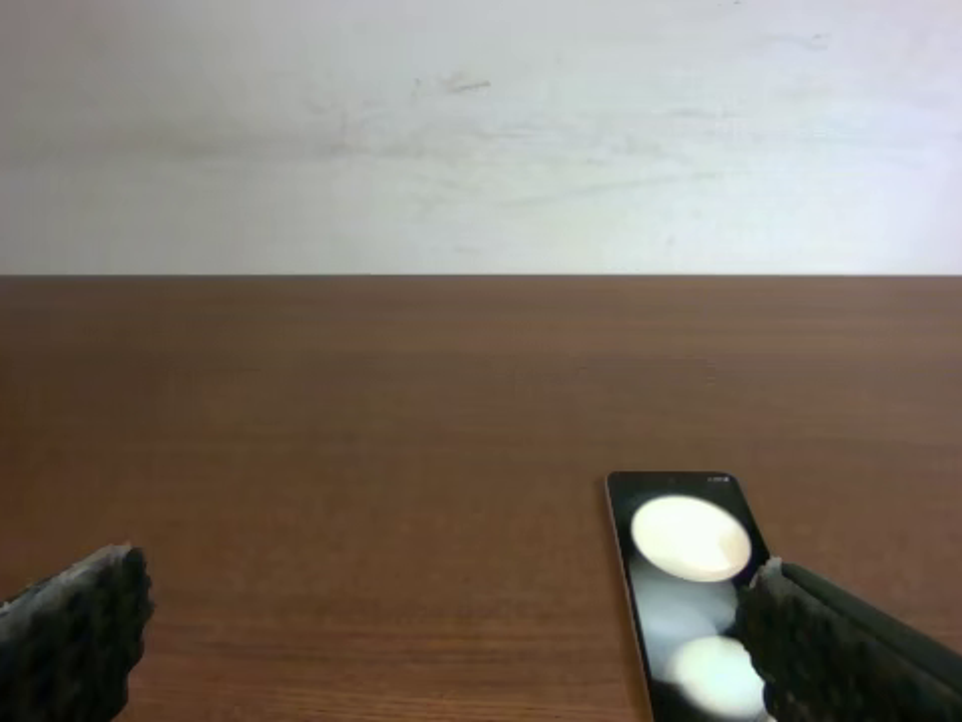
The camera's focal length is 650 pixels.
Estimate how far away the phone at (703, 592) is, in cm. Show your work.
True span ≈ 5.6 cm
Opposite edges: (631, 607), (745, 584)
Span in the image = √((745 - 631)² + (607 - 584)²) = 116 px
Distance = focal length × true span / span in the image = 650 × 5.6 / 116 = 31.4 cm
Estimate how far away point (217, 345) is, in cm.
52.0
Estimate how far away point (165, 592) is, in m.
0.310
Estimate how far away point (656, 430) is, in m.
0.406
